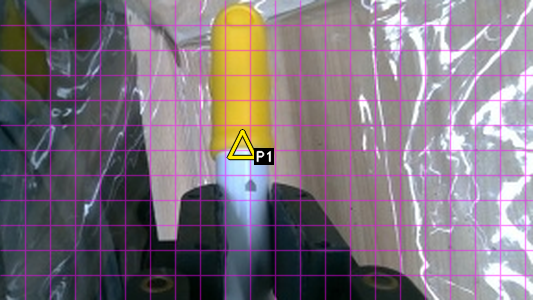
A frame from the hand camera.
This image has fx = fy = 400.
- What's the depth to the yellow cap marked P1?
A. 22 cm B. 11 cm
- B
